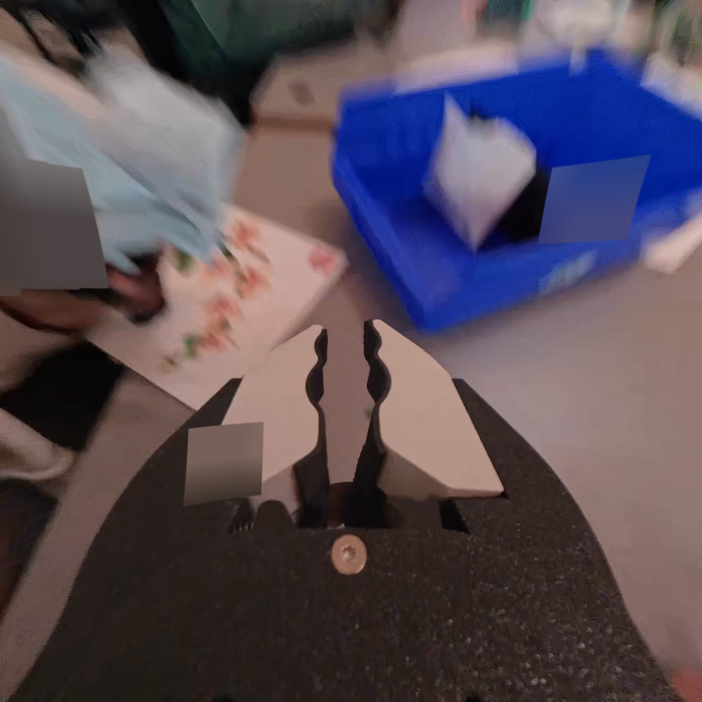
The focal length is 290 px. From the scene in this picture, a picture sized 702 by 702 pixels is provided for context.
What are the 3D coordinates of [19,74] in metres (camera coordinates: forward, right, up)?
(0.104, -0.117, 0.098)

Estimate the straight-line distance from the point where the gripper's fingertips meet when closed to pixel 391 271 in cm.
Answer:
12.1

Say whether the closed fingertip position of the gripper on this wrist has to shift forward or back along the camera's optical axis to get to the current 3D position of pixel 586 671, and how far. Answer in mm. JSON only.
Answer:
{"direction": "back", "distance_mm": 105}

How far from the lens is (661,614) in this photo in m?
0.171

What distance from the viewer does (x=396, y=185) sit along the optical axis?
33.7 centimetres

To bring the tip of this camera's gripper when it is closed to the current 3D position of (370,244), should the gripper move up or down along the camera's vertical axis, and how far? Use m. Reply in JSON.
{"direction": "up", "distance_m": 0.086}

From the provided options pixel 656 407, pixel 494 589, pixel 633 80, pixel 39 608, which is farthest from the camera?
pixel 633 80

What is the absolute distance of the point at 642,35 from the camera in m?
0.590

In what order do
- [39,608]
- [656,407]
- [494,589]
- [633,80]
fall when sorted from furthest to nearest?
[633,80] > [656,407] > [39,608] > [494,589]

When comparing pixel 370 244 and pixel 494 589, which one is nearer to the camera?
pixel 494 589

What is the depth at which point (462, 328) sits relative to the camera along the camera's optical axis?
0.265m

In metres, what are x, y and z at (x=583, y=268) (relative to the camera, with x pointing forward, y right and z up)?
(0.253, 0.200, 0.071)

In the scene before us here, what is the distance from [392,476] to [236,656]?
41mm

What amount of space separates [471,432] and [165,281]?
12.15 inches

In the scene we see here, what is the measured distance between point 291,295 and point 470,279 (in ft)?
0.539

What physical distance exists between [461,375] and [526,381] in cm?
5.2

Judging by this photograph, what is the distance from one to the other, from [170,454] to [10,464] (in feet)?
1.026

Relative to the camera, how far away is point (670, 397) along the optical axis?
234 millimetres

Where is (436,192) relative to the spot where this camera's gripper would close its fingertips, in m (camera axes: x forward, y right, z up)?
(0.175, 0.094, 0.161)

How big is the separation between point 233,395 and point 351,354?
0.168m

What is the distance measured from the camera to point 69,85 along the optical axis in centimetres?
11.0

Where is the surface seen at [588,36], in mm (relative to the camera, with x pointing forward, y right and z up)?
(584, 472, 625)

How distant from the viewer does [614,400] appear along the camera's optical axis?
0.763 feet

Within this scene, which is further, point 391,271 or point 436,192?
point 436,192

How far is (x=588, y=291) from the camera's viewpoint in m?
0.285

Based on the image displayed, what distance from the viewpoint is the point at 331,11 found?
484mm

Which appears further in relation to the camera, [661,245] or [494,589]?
[661,245]
